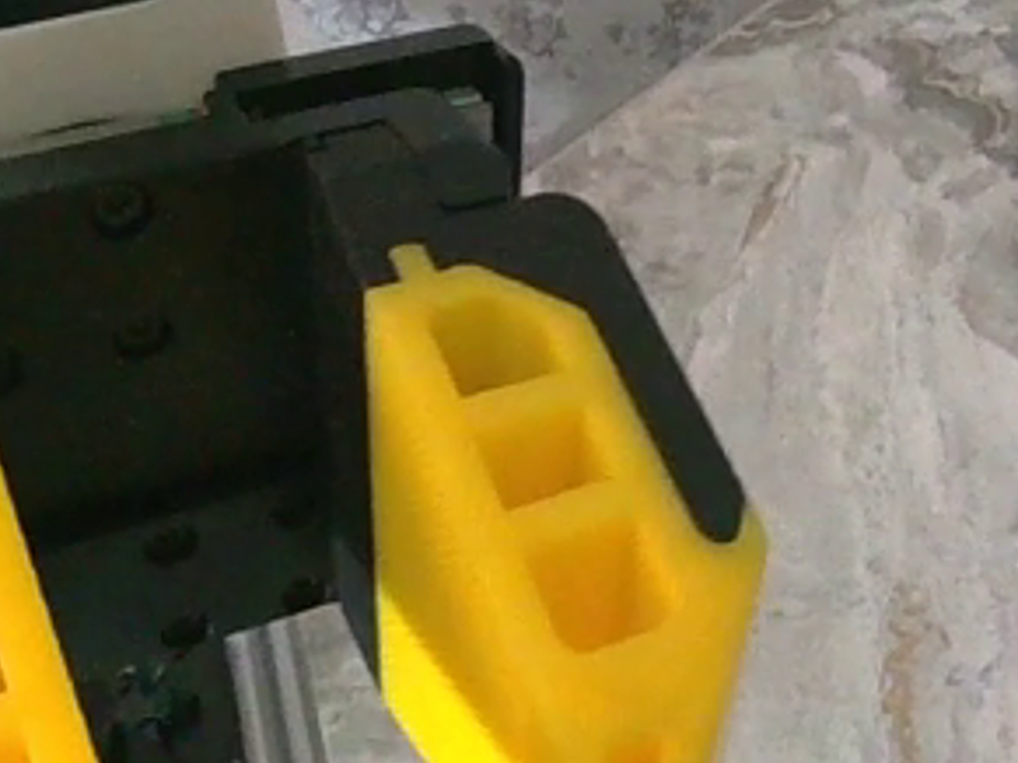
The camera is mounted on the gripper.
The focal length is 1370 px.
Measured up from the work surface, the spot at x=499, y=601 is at three hundred nine millimetres.
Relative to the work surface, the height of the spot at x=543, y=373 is three hundred five millimetres.
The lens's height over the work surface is three hundred ninety-one millimetres.
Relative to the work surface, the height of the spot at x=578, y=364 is three hundred six millimetres.
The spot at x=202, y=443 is three hundred five millimetres above the work surface.
